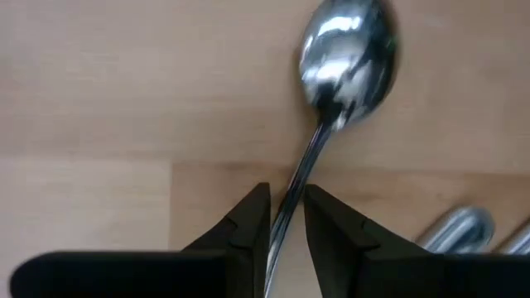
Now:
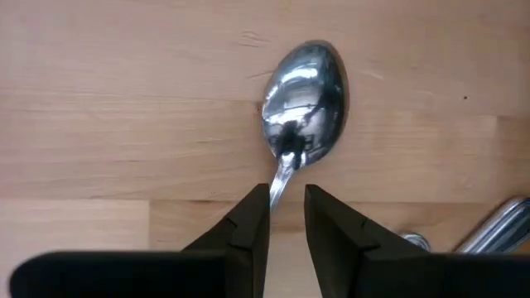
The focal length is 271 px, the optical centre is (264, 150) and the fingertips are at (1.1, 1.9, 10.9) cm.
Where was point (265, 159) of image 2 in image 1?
[304, 115]
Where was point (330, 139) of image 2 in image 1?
[374, 99]
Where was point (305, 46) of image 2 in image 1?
out of view
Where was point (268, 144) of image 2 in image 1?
[305, 101]
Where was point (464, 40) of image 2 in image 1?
out of view
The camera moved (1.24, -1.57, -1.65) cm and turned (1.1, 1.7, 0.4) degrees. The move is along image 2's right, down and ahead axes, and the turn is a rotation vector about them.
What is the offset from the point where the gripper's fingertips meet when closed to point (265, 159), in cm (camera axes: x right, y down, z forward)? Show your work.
In image 1: (304, 115)
Lens distortion: small
With the camera's turn undone = (304, 115) rotated by (-1.1, -1.7, -0.4) degrees = (296, 120)
Shift in y = 120 - 159 = -39 px
Pixels from centre = 120 - 150 = -30 px
Depth = (focal length * move down - pixels from centre * move ahead) / shift = (271 * (-1.57) - (-30) * (-1.65)) / (-39) = (-425.47 - 49.5) / (-39) = -474.97 / (-39) = 12.2 cm
Right of the camera = (x - centre x) * depth / focal length = (265 - 264) * 12.2 / 271 = 0.0 cm
Down from the camera = (y - centre y) * depth / focal length = (159 - 150) * 12.2 / 271 = 0.4 cm
From the fingertips = (right, down, depth) - fingertips = (0.0, 0.4, 12.2) - (1.1, 1.9, 10.9) = (-1.1, -1.5, 1.3) cm
Between the fingers? no
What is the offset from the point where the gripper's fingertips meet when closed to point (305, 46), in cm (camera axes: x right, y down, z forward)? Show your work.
In image 1: out of view, so can't triangulate
Estimated depth: about 12.3 cm
Right of the camera = (x - centre x) * depth / focal length = (305 - 264) * 12.3 / 271 = 1.9 cm
Down from the camera = (y - centre y) * depth / focal length = (46 - 150) * 12.3 / 271 = -4.7 cm
From the fingertips = (right, down, depth) - fingertips = (1.9, -4.7, 12.3) - (1.1, 1.9, 10.9) = (0.8, -6.6, 1.4) cm
Between the fingers? no
